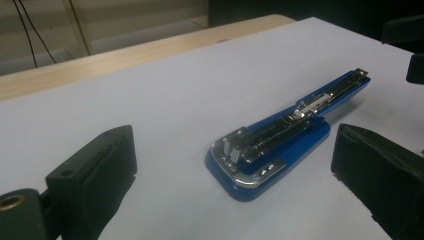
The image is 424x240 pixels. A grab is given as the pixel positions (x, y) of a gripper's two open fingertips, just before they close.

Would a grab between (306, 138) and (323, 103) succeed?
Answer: No

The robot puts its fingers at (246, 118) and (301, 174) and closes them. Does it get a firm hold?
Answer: Yes

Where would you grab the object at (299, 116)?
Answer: [[296, 99], [325, 159]]

